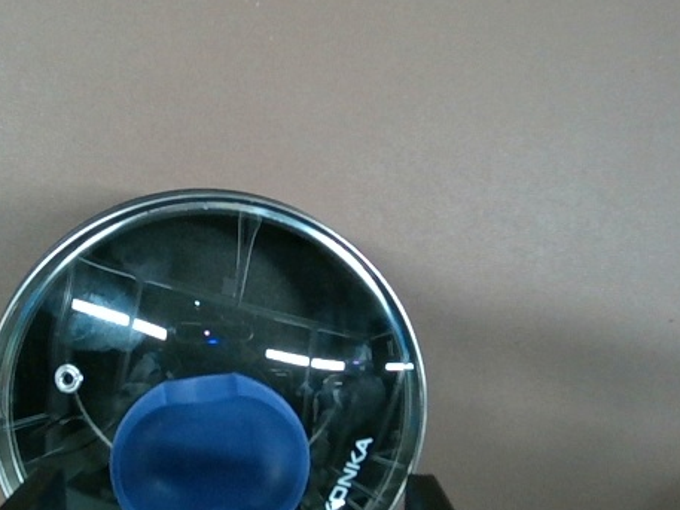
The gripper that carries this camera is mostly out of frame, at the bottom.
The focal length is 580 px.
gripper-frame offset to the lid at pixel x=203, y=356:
left by 20 mm, up by 25 mm and forward by 90 mm
